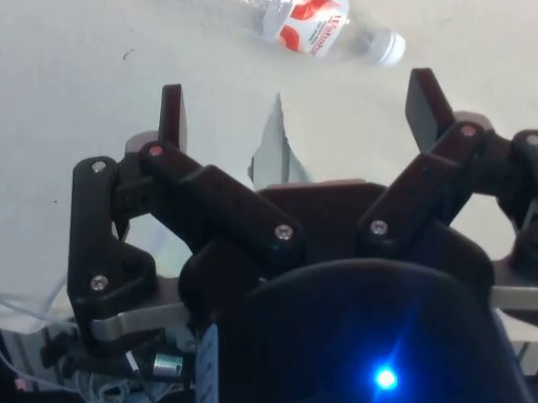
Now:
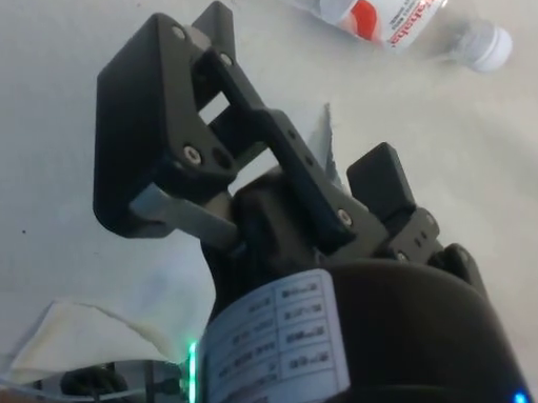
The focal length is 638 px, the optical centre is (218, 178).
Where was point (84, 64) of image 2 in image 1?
[93, 75]
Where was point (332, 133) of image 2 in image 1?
[283, 115]
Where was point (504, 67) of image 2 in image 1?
[408, 59]
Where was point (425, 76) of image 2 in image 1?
[349, 69]
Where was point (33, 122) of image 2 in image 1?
[57, 119]
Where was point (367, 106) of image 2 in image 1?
[309, 94]
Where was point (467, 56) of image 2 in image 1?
[375, 55]
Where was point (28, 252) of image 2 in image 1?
[60, 216]
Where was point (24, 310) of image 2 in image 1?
[59, 262]
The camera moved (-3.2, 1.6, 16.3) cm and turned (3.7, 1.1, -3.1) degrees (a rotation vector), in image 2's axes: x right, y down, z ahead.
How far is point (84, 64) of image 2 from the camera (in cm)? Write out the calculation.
Match in image 1: (93, 75)
Lens distortion: small
Corrected for the turn = (93, 75) rotated by (-3.7, -1.1, 3.1) degrees = (86, 110)
Shift in y = 110 - 64 = 46 px
Pixels from centre = 110 - 178 = -68 px
Depth = (focal length × move down - pixels from centre × move ahead) / shift = (638 × 1.6 - (-68) × 16.3) / 46 = (1020.8 - (-1108.4)) / 46 = 2129.2 / 46 = 46.3 cm
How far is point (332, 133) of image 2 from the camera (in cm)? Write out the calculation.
Match in image 1: (283, 115)
Lens distortion: small
Corrected for the turn = (283, 115) rotated by (-3.7, -1.1, 3.1) degrees = (273, 160)
Shift in x = 273 - 332 = -59 px
Pixels from centre = 273 - 218 = 55 px
Depth = (focal length × move right - pixels from centre × move ahead) / shift = (638 × (-3.2) - 55 × 16.3) / (-59) = (-2041.6 - 896.5) / (-59) = -2938.1 / (-59) = 49.8 cm
